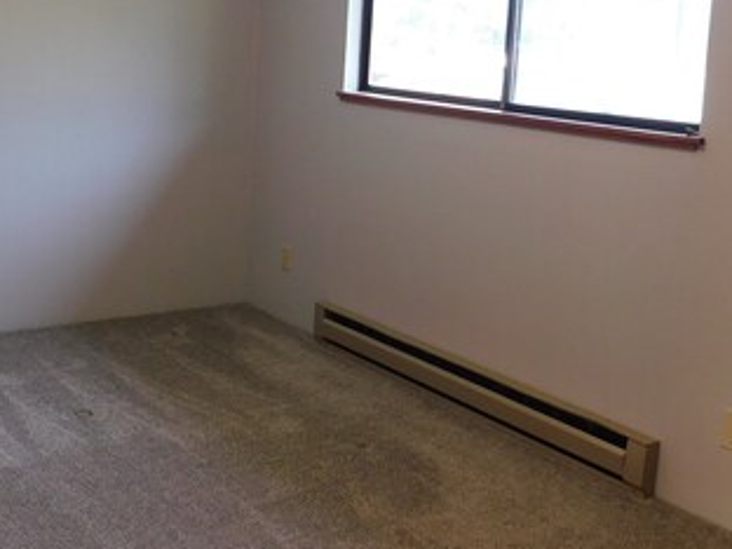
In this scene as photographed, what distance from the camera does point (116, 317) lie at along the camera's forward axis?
186 inches

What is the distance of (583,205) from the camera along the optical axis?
10.9ft

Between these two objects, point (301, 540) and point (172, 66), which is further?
point (172, 66)

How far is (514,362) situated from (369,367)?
76 centimetres

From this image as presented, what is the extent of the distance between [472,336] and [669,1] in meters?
1.43

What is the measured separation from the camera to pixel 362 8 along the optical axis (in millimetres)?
4343

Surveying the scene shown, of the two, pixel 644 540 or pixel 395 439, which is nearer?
pixel 644 540

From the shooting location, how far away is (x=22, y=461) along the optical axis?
10.4 ft

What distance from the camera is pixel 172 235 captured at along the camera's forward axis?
4827 mm

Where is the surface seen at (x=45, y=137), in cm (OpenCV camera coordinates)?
(-139, -60, 436)

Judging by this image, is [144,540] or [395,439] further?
[395,439]

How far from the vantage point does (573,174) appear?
10.9 feet

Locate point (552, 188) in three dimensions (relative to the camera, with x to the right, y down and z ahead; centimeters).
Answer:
(64, -29, 342)

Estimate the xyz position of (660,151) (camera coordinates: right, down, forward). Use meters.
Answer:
(0.90, -0.38, 3.04)

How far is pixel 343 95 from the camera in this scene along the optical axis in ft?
14.3

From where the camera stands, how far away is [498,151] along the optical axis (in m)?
3.62

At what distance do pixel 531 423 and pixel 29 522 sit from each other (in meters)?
1.64

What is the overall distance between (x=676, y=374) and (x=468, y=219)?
1.03m

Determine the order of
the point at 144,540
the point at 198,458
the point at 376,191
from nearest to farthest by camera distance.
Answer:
the point at 144,540
the point at 198,458
the point at 376,191

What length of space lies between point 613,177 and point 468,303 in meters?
0.87

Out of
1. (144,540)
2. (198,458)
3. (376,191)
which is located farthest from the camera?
(376,191)

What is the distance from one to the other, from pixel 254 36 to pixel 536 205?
2021mm

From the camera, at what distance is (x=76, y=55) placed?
4353 mm
